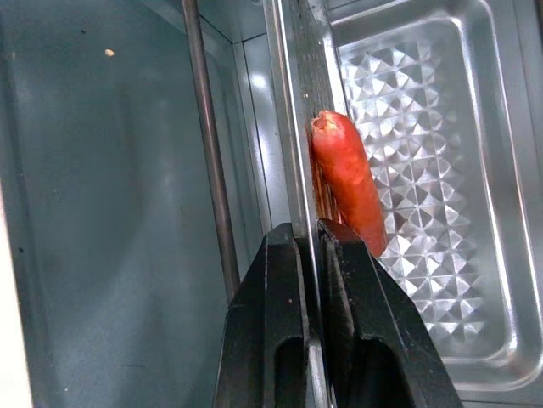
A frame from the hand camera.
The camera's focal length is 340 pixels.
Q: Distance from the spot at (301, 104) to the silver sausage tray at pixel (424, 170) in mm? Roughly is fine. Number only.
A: 145
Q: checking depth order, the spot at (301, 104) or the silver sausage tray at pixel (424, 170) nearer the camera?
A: spot at (301, 104)
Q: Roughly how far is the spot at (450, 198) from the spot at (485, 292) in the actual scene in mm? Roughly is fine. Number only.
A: 60
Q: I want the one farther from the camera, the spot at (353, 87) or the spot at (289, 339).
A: spot at (353, 87)
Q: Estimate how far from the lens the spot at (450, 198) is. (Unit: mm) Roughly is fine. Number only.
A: 204
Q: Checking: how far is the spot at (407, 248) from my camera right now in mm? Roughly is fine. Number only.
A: 218
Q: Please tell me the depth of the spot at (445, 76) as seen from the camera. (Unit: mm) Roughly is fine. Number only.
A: 202
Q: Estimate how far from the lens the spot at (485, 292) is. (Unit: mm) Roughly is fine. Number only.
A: 198
